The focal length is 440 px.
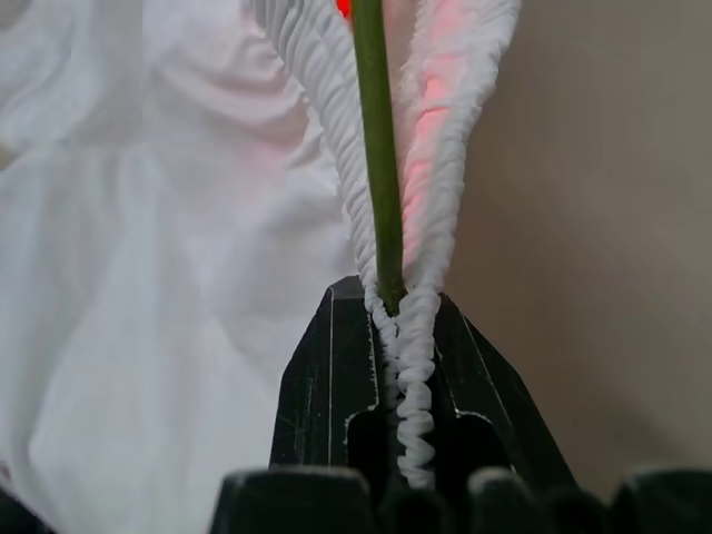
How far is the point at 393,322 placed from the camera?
2.66 inches

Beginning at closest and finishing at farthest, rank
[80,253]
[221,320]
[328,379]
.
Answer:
[328,379]
[221,320]
[80,253]

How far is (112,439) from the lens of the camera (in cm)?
19.3

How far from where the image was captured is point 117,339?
0.212 meters

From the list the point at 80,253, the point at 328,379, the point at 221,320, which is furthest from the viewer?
the point at 80,253

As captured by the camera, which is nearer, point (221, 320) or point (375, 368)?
point (375, 368)

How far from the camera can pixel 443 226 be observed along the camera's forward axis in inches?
2.75

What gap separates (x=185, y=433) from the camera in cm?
18.8

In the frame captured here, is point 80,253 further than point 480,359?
Yes

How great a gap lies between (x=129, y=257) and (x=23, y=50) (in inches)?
8.16

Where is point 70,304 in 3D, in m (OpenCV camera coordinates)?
(-0.145, 0.023, 0.225)

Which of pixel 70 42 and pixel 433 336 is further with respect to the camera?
pixel 70 42

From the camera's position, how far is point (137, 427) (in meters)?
0.194

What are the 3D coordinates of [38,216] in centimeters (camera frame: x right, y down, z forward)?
(-18.0, -2.5, 25.1)

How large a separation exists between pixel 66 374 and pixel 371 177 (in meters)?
0.212

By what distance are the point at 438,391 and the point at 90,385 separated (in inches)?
7.90

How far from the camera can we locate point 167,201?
205mm

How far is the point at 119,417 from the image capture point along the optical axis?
197mm

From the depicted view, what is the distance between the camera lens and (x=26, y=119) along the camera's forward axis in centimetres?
28.4

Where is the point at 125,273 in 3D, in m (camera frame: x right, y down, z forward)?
(-0.116, 0.006, 0.224)

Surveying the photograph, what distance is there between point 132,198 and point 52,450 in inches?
4.87
